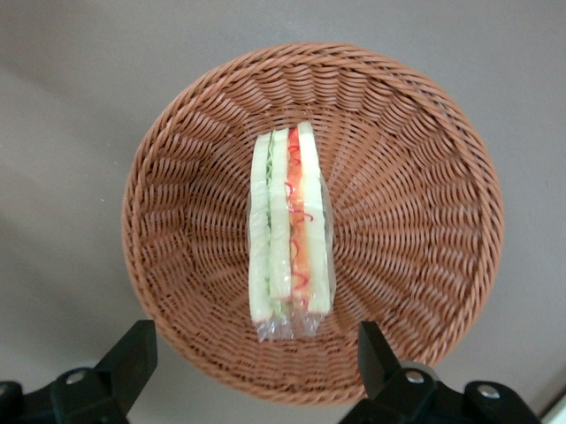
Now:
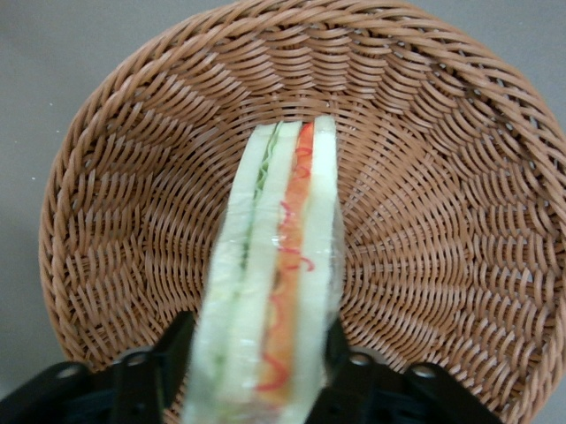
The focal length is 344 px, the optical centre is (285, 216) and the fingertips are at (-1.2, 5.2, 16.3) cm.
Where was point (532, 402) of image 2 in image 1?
[478, 294]
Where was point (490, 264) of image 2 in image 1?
[440, 207]
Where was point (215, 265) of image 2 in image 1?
[251, 228]
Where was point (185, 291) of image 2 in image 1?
[224, 263]
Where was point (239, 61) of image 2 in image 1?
[239, 95]
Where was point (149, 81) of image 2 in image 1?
[183, 119]
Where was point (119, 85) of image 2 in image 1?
[164, 124]
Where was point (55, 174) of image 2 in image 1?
[128, 190]
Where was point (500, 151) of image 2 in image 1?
[425, 126]
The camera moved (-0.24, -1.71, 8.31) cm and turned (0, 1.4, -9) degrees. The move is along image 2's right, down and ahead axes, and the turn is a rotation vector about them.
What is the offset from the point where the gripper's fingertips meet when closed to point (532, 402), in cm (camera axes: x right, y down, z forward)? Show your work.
In image 1: (478, 294)
Lens distortion: small
Corrected for the turn = (478, 294) rotated by (0, -1.4, 9) degrees = (453, 321)
Parallax in y = 321 - 402 = -81 px
Pixels from centre = 321 - 216 = 105 px
Depth = (focal length * move down - pixels from centre * move ahead) / parallax = (344 * (-1.71) - 105 * 8.31) / (-81) = (-588.24 - 872.55) / (-81) = -1460.79 / (-81) = 18.0 cm
Right of the camera = (x - centre x) * depth / focal length = (532 - 285) * 18.0 / 344 = 12.9 cm
Down from the camera = (y - centre y) * depth / focal length = (402 - 216) * 18.0 / 344 = 9.7 cm
Offset = (right, down, depth) - fingertips = (12.9, 9.7, 18.0) - (-1.2, 5.2, 16.3) = (14.1, 4.5, 1.7) cm
Between the fingers? no
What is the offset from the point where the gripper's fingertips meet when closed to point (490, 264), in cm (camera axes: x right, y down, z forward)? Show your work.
In image 1: (440, 207)
Lens distortion: small
Corrected for the turn = (440, 207) rotated by (0, -1.4, 9) degrees = (430, 231)
Parallax in x = 430 - 490 = -60 px
Pixels from centre = 430 - 285 = 145 px
Depth = (focal length * move right - pixels from centre * move ahead) / parallax = (344 * (-0.24) - 145 * 8.31) / (-60) = (-82.56 - 1204.95) / (-60) = -1287.51 / (-60) = 21.5 cm
Right of the camera = (x - centre x) * depth / focal length = (490 - 285) * 21.5 / 344 = 12.8 cm
Down from the camera = (y - centre y) * depth / focal length = (264 - 216) * 21.5 / 344 = 3.0 cm
Offset = (right, down, depth) - fingertips = (12.8, 3.0, 21.5) - (-1.2, 5.2, 16.3) = (14.0, -2.2, 5.2) cm
Between the fingers? no
